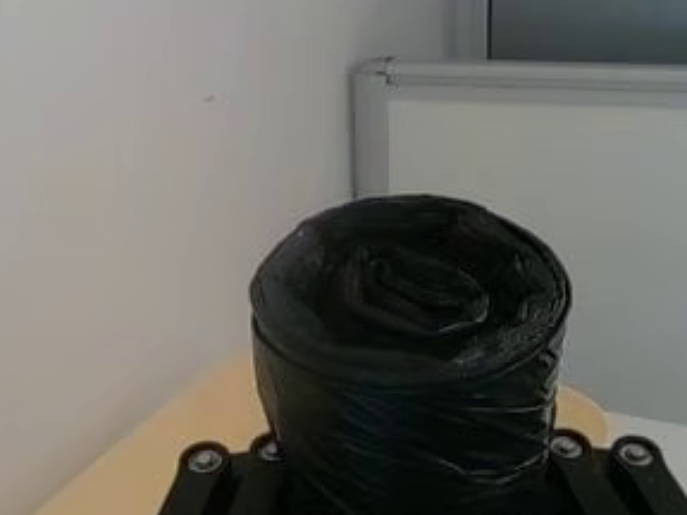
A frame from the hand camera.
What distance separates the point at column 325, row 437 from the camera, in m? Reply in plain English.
In this image, the depth of the point at column 325, row 437 is roughly 0.142 m.
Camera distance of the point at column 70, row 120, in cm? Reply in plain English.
The distance from the camera to the point at column 70, row 120 is 53.4 cm.
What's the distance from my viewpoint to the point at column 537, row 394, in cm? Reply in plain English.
The point at column 537, row 394 lies at roughly 14.0 cm from the camera.
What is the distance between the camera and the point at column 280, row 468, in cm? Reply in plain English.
Looking through the camera, the point at column 280, row 468 is about 15.9 cm away.
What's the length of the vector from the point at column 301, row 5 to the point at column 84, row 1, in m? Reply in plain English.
The real-world distance between the point at column 301, row 5 and the point at column 84, row 1 is approximately 0.248 m.
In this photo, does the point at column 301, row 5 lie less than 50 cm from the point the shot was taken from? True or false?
false
